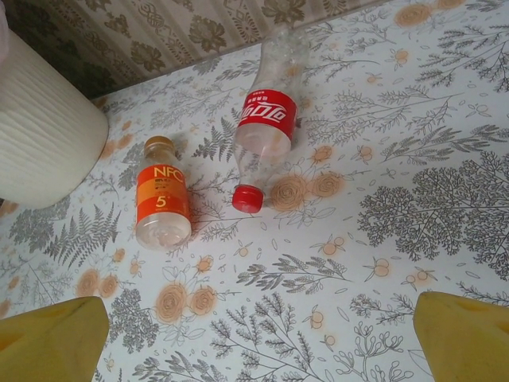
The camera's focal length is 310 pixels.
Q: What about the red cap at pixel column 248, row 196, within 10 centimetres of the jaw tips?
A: No.
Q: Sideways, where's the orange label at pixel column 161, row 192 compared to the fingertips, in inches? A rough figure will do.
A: left: 4
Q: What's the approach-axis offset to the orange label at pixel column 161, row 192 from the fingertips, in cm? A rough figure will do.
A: 23
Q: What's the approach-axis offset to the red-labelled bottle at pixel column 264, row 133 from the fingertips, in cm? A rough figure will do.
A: 24
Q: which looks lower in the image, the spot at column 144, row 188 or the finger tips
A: The finger tips.
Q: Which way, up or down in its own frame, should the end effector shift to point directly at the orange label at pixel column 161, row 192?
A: down
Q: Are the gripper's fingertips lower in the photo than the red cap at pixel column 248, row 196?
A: Yes.
